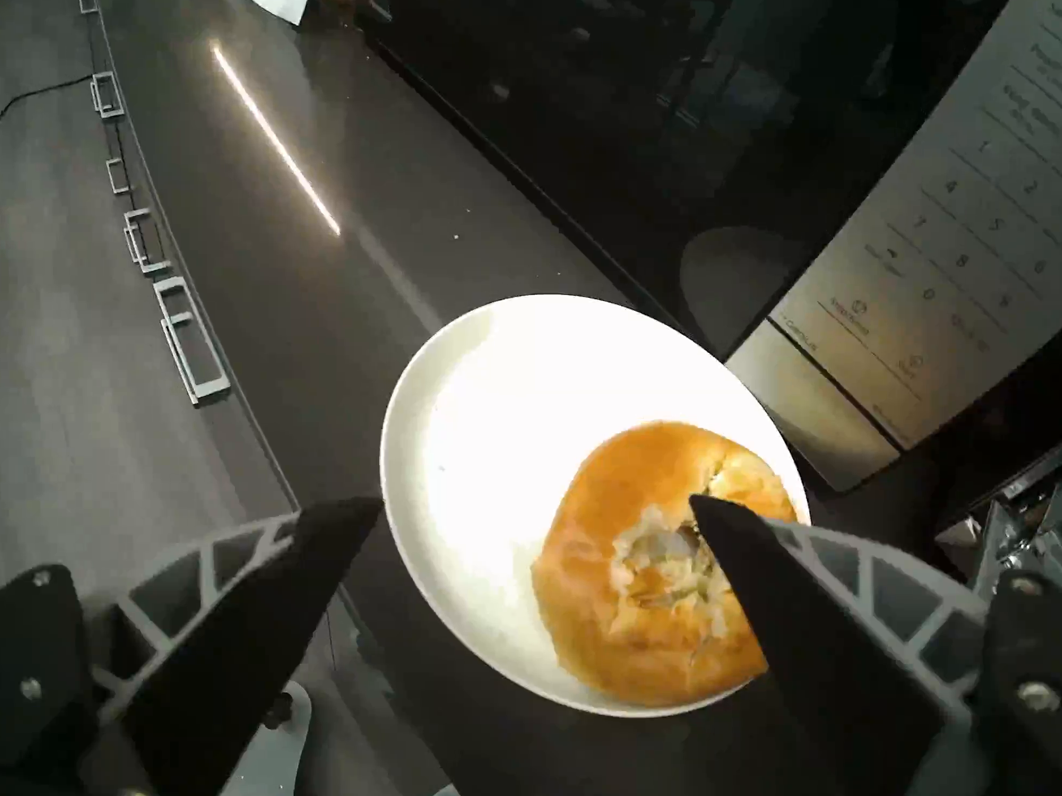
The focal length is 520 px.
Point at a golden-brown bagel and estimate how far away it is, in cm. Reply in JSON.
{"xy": [644, 622], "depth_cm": 15.4}
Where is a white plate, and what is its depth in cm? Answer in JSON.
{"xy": [500, 406], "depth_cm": 23.1}
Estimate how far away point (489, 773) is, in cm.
14.8
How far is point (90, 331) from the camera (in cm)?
111.1
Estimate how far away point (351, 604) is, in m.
0.169
